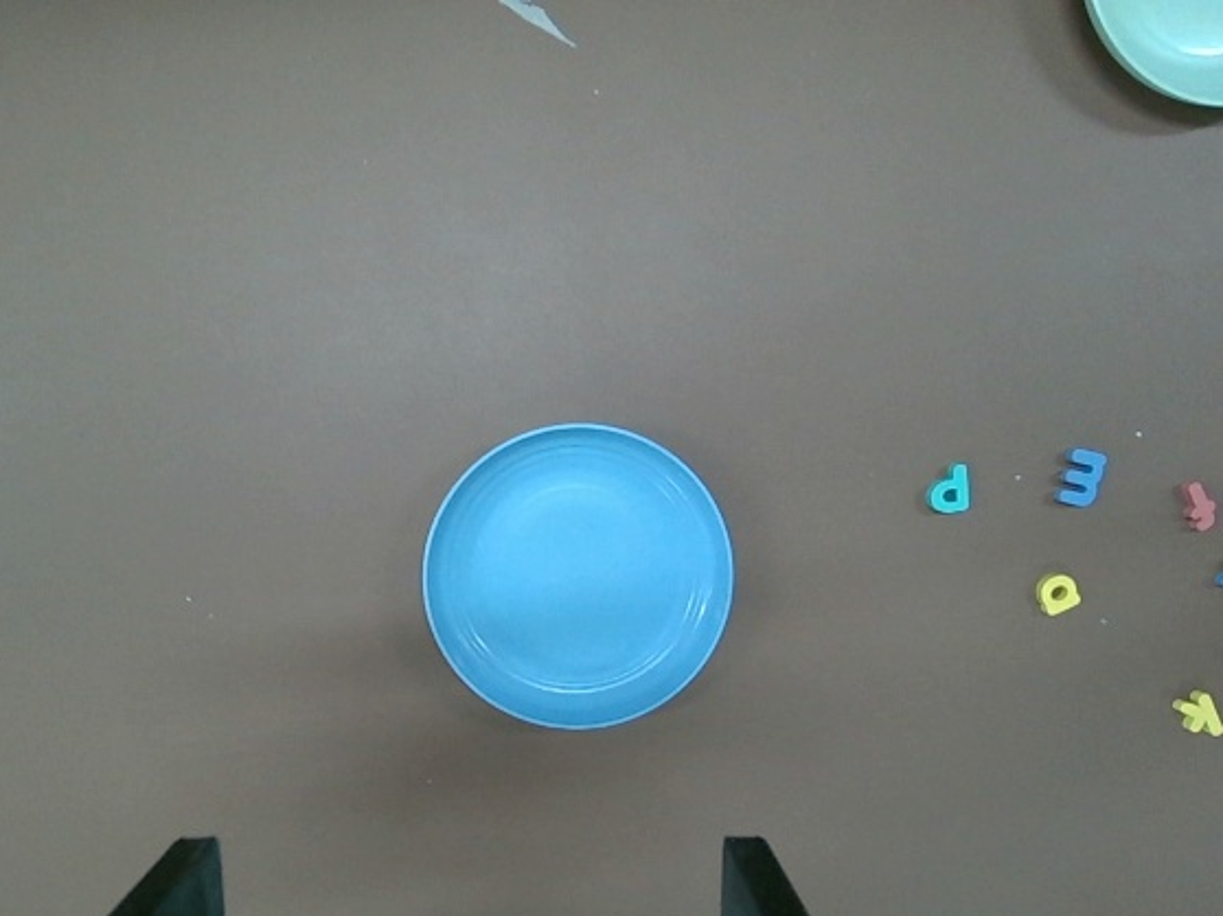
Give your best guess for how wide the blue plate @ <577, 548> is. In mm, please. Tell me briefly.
The real-world width of the blue plate @ <577, 548> is close to 197 mm.
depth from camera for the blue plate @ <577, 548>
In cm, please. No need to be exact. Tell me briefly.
The camera sees the blue plate @ <577, 548> at a depth of 56 cm.
